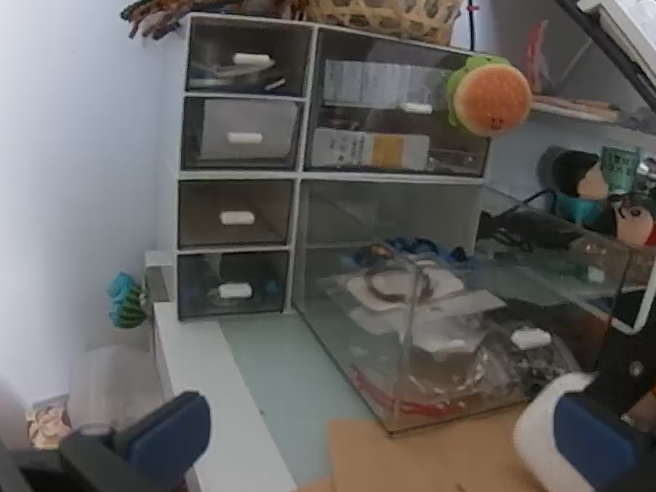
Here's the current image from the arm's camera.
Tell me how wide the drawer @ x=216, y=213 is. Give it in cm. ~3.9 centimetres
